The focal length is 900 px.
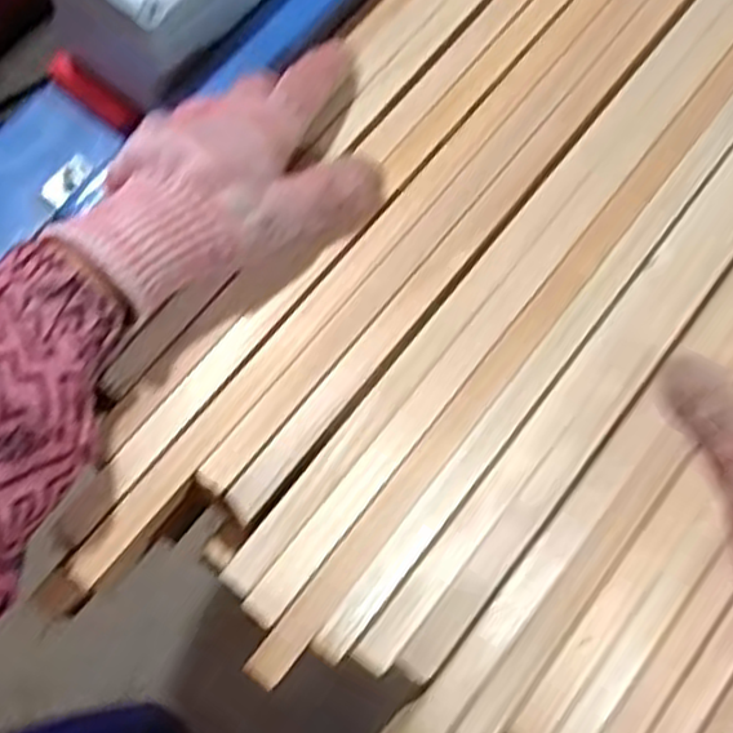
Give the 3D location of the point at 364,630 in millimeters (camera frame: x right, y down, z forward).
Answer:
(-1, 108, 369)

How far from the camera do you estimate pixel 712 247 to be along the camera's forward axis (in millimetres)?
450

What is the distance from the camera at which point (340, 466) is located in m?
0.392

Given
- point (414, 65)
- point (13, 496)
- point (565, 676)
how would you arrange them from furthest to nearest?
point (414, 65), point (565, 676), point (13, 496)

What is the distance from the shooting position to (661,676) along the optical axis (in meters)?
0.377

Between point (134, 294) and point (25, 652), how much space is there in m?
1.042

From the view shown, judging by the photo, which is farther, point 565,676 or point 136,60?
point 136,60

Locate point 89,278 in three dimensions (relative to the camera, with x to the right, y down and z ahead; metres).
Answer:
(-0.110, -0.035, 0.349)

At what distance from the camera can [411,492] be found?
1.284 ft

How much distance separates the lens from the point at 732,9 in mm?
499

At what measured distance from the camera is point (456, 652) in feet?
1.224

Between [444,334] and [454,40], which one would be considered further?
[454,40]

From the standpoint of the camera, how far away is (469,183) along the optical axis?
44.7 cm

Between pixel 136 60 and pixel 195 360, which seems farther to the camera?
pixel 136 60

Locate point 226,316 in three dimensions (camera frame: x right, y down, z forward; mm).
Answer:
(-64, -23, 407)

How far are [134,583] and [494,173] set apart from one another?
3.234 ft

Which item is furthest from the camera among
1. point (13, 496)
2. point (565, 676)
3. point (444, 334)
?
point (444, 334)

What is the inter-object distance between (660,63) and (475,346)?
18.9 centimetres

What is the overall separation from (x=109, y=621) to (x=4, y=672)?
0.162 m

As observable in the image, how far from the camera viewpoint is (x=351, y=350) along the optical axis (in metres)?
0.409

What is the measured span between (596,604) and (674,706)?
0.047 meters

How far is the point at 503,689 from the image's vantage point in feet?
1.205

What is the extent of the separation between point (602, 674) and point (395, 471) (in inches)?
4.52
